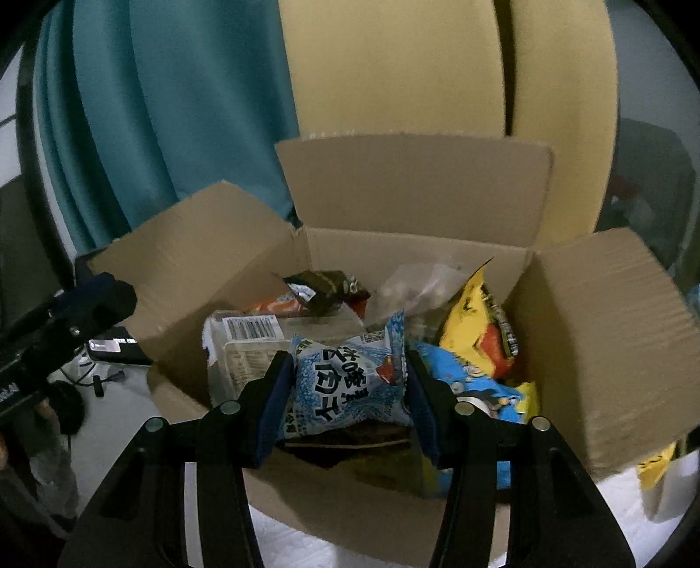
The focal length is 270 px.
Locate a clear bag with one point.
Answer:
[416,284]

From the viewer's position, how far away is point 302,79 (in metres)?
0.191

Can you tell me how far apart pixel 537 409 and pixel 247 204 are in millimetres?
342

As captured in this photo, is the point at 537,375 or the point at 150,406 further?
the point at 150,406

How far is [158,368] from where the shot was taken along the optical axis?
151mm

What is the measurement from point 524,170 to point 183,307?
302mm

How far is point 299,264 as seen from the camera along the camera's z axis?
1.044 feet

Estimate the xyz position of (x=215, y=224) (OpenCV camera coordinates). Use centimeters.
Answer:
(-13.5, -6.2, 24.8)

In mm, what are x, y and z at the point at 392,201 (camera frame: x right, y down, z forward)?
(43, -81, 250)

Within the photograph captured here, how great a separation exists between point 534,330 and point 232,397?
0.243 metres

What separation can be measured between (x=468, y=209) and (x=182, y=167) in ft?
1.053

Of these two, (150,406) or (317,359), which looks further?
(150,406)

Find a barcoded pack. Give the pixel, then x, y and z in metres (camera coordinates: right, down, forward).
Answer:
(250, 345), at (-0.063, 0.039, 0.163)

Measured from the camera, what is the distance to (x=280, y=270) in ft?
0.946

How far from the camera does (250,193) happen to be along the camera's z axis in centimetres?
29.8

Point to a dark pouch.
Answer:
(324, 289)

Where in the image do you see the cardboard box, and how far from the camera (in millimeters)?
(350, 503), 92 millimeters

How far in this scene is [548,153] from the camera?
0.152 m

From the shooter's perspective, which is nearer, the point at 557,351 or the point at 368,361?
the point at 368,361

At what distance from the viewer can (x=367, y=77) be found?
172 mm

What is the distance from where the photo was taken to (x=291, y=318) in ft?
0.654

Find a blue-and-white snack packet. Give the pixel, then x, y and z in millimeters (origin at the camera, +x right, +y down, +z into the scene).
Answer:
[346,385], at (0, 40, 104)

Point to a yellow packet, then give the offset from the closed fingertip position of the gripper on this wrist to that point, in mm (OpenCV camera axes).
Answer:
(477,323), offset (106, -5, 73)
